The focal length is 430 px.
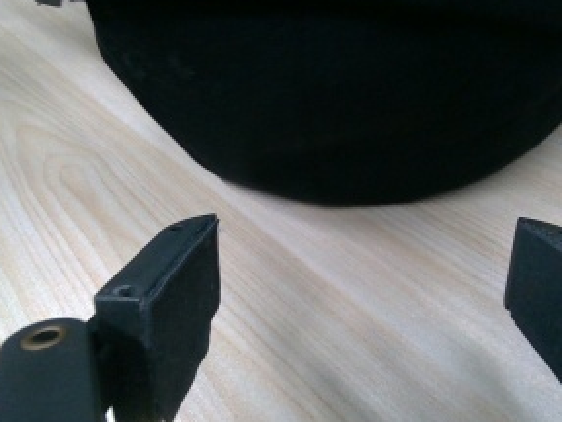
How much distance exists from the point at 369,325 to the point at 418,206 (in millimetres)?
48

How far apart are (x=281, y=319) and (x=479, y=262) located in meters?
0.07

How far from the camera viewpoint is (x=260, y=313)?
0.14 m

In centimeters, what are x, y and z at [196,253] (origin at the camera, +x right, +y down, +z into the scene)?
(-1.4, 0.7, 7.4)

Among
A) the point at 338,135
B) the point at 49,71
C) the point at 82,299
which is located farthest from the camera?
the point at 49,71

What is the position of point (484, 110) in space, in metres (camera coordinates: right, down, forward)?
(0.057, -0.028, 0.113)

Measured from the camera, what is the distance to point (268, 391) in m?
0.12

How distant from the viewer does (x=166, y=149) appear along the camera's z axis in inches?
7.75

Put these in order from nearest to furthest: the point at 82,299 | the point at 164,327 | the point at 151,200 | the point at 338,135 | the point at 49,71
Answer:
the point at 164,327 → the point at 338,135 → the point at 82,299 → the point at 151,200 → the point at 49,71

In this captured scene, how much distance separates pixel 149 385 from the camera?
62 mm

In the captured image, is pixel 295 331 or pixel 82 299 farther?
pixel 82 299

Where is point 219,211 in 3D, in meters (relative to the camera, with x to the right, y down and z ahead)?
(-0.023, 0.000, 0.167)

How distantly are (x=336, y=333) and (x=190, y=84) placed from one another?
3.33 inches

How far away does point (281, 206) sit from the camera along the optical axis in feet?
0.53

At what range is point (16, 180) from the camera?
208 mm

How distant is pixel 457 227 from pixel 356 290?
0.136 feet

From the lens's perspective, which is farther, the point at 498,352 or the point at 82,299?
the point at 82,299

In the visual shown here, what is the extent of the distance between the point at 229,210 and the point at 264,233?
0.02 metres

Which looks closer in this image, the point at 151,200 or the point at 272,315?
the point at 272,315

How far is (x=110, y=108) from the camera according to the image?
0.746 ft

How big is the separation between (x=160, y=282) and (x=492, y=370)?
95mm

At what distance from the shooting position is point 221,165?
16.0 centimetres

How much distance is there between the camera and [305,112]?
0.12 meters
